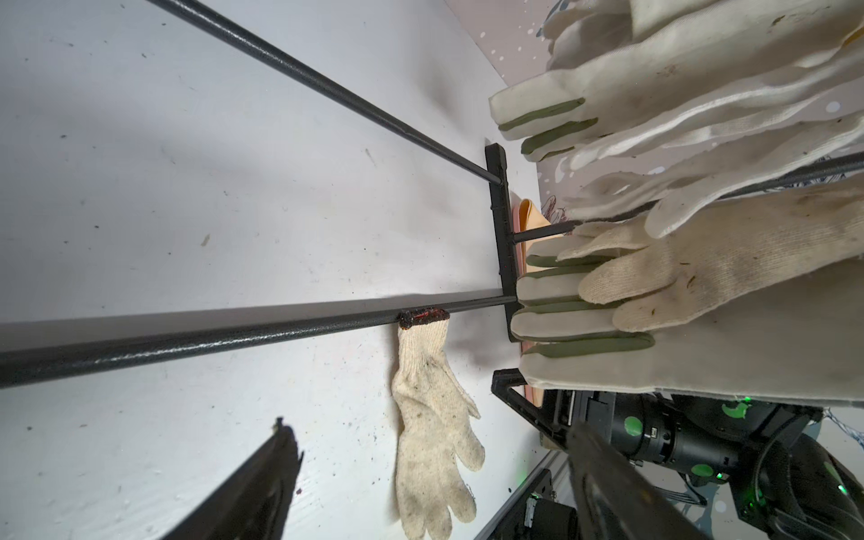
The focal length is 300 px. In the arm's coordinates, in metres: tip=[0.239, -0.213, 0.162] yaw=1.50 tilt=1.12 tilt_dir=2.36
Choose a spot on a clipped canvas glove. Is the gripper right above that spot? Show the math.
Clipped canvas glove: pixel (436, 407)
Going straight down, the gripper lands at: (231, 399)
Offset right in the picture ≈ 0.197 m
Offset up in the picture ≈ -0.026 m
Picture right, in the arm's axes = (cos(yaw), sin(yaw)) = (cos(1.50), sin(1.50)) = (0.071, 0.997)
Picture up, in the arm's axes = (-sin(yaw), cos(yaw)) = (-0.997, 0.071)
Move = offset right × picture right + offset up × picture up = 0.197 × (0.071, 0.997) + (-0.026) × (-0.997, 0.071) = (0.040, 0.195) m
Target = tip + move = (0.239, -0.213) + (0.040, 0.195) = (0.279, -0.018) m
Length of the move = √(0.040² + 0.195²) = 0.199 m
Lined up (within 0.02 m)? 0.199 ≥ 0.02, so no
